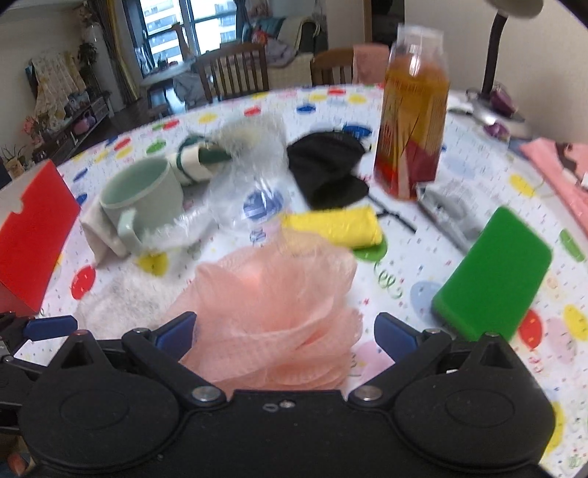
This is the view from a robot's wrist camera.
Given the spot at pixel (321, 183) and the spot at pixel (502, 138), return the one farther from the camera.
the spot at pixel (502, 138)
I'd like the distance from the camera to the spot at pixel (255, 308). (in cm)
13.8 cm
Please tell me the depth of the spot at pixel (60, 204) as seen from the camera. (in cm)
29.9 cm
Does the camera see the spot at pixel (131, 74) from a shorter distance than the spot at pixel (312, 207)?
no
Please tell me the depth of the spot at pixel (114, 250) as seen from the camera. (in cm)
25.3 cm
